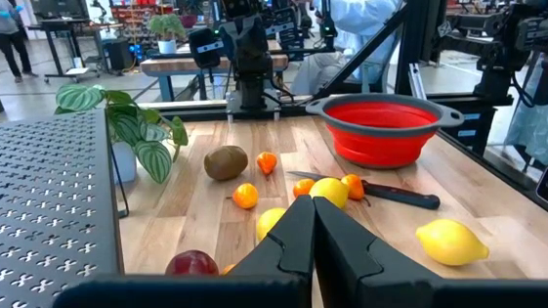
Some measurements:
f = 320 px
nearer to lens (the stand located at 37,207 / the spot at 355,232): The spot at 355,232
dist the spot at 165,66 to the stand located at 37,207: 149.1 cm
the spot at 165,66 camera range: 153.5 cm
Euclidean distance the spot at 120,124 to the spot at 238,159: 17.5 cm
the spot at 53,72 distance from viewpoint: 404.6 cm
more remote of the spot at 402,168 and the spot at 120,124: The spot at 402,168
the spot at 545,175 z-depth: 41.5 cm
